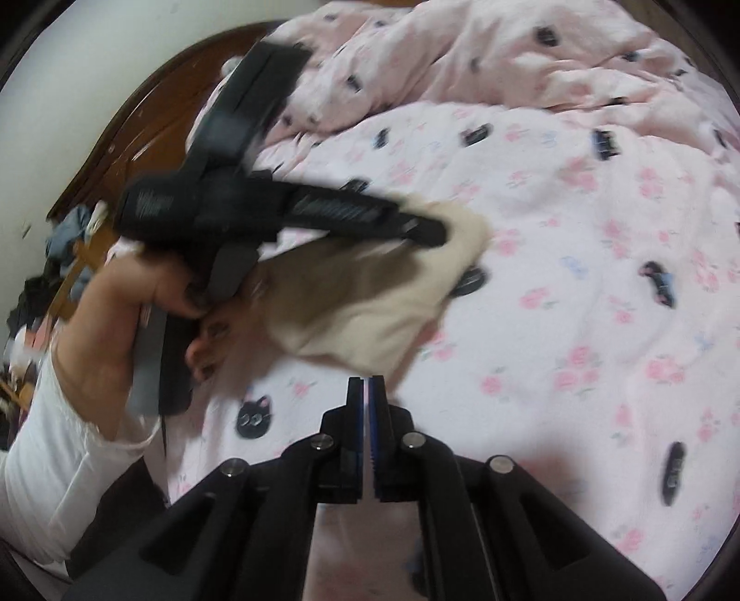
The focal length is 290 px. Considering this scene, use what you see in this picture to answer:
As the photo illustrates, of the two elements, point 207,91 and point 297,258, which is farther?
point 207,91

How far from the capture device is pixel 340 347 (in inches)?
5.80

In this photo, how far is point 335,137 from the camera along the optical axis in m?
0.393

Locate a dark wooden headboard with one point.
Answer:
[139, 125]

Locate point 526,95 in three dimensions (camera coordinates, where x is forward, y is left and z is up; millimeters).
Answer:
(203, -178, 235)

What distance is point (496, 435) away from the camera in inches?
4.44

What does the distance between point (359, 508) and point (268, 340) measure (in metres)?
0.120

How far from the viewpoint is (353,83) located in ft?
1.136

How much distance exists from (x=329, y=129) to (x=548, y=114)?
395 mm

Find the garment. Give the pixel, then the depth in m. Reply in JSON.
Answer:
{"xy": [370, 315], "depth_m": 0.149}

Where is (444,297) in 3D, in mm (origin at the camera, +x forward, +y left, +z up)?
(159, -47, 8)

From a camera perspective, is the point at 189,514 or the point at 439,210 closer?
the point at 189,514

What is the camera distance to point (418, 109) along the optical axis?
29.1cm

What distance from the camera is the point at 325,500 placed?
73 millimetres

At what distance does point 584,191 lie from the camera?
0.151 m

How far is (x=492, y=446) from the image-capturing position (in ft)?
0.360

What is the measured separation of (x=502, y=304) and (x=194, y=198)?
0.163 m

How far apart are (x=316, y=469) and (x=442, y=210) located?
0.175m

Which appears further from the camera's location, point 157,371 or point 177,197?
point 157,371
